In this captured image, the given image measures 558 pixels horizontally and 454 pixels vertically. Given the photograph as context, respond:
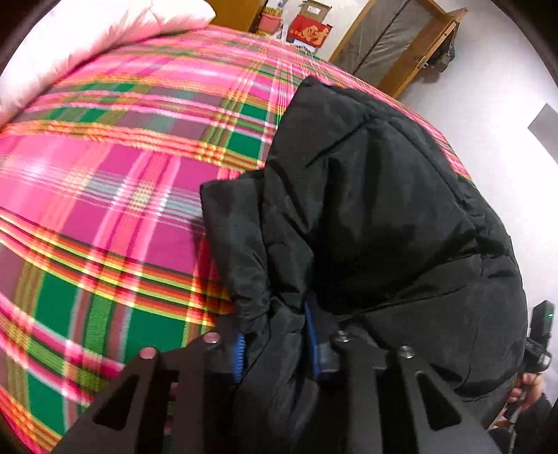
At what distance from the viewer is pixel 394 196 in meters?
0.103

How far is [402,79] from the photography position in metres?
1.429

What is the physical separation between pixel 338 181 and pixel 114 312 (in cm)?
15.4

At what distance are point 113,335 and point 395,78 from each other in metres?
2.885

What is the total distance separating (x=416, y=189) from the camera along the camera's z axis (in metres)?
0.100

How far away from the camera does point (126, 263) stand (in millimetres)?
115

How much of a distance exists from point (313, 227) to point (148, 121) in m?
0.210

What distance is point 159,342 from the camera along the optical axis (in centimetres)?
10.1

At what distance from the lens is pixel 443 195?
95mm

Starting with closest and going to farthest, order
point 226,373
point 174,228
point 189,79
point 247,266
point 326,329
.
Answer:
point 226,373 → point 326,329 → point 247,266 → point 174,228 → point 189,79

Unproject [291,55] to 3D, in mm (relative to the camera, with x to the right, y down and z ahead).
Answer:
(59, -680, 576)

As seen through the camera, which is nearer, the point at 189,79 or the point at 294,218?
the point at 294,218

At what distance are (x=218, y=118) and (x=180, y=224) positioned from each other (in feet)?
0.485

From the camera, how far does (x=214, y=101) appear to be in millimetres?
230

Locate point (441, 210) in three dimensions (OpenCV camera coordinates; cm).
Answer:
(9.6, -1.6, 9.5)

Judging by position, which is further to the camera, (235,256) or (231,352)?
(235,256)

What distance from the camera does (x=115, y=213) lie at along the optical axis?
0.412 ft
